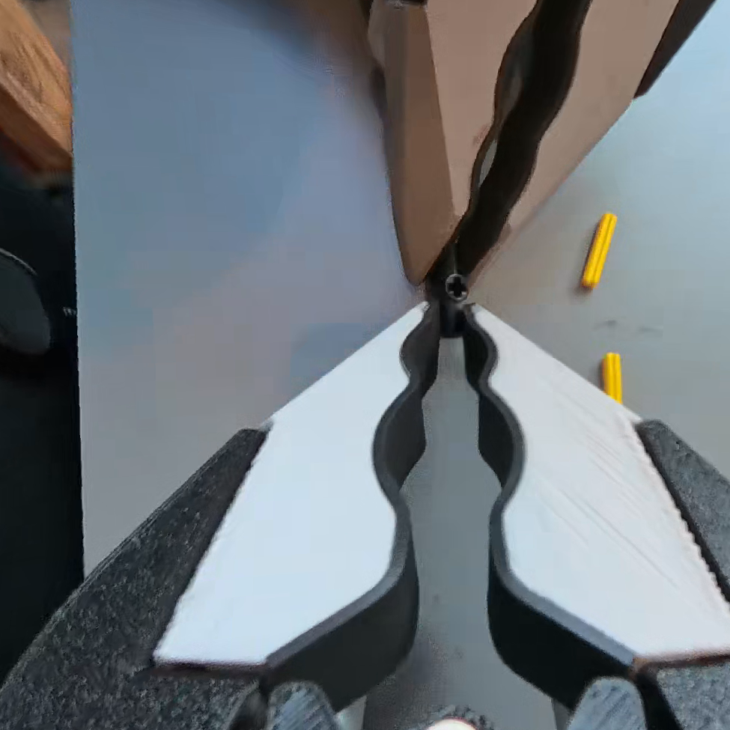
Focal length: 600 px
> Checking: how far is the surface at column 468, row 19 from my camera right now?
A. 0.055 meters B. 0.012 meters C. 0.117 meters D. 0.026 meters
C
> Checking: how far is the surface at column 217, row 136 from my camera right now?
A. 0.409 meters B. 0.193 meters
B
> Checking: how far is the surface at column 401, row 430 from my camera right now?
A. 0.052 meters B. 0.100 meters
B
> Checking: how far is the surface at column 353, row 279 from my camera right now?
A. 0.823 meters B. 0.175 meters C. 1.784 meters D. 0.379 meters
B
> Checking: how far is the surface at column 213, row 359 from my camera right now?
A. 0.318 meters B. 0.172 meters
B
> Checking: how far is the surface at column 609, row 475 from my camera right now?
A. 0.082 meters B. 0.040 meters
A
